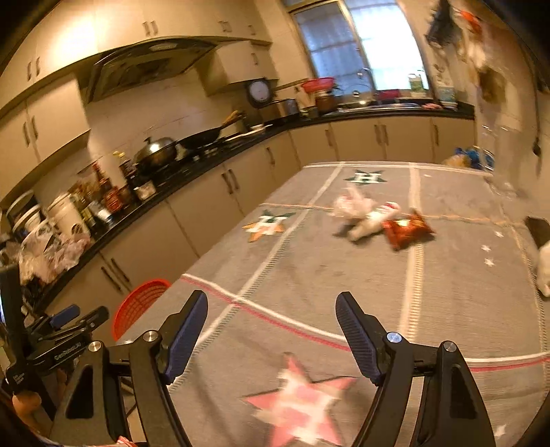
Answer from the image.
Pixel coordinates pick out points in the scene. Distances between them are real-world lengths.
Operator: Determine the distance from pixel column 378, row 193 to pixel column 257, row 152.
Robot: 108.2 cm
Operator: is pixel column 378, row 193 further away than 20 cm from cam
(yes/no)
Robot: yes
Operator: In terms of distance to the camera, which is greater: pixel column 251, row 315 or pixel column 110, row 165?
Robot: pixel column 110, row 165
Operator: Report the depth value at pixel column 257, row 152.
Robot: 131.4 cm
